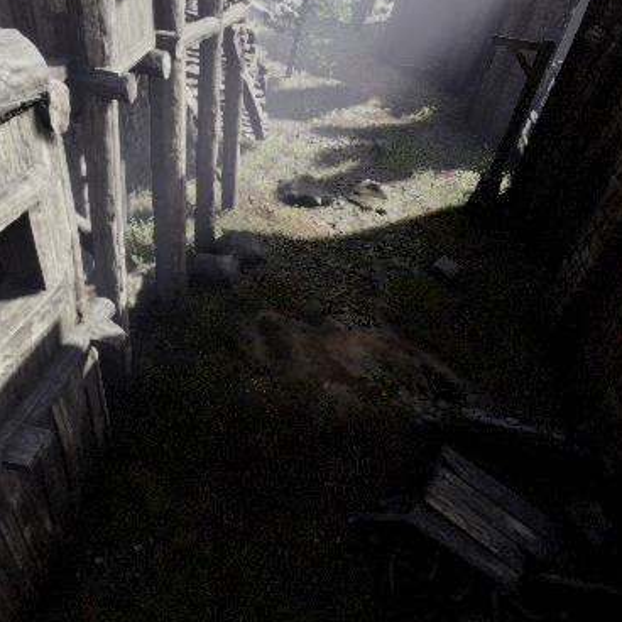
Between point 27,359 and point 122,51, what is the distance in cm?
409

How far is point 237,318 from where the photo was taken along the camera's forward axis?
11.1 m

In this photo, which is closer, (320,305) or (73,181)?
(73,181)

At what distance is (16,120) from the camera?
424cm

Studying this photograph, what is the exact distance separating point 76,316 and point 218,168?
1169cm

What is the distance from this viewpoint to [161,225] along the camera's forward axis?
378 inches

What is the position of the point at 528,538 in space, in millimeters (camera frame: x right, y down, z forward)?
(3184, 3406, 8104)

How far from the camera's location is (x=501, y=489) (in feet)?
27.4

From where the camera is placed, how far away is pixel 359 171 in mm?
18522

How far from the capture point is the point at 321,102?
23.2m

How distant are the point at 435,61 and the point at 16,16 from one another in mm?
27162

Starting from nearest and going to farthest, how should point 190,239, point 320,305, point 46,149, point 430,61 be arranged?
point 46,149 → point 320,305 → point 190,239 → point 430,61

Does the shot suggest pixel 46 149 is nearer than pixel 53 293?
Yes

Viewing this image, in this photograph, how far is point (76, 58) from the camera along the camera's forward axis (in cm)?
622

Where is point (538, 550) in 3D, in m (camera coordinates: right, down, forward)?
(3.32, 3.57, 8.07)

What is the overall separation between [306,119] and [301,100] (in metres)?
1.11

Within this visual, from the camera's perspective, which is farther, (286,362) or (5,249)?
(286,362)

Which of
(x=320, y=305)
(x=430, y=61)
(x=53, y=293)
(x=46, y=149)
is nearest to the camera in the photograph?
(x=46, y=149)

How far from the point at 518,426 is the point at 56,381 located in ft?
24.4

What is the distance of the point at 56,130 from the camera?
15.4 ft

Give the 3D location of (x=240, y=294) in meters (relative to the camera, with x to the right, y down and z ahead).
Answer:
(-1.55, -0.31, 11.55)

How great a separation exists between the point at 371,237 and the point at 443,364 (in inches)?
187

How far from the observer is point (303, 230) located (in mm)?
14909
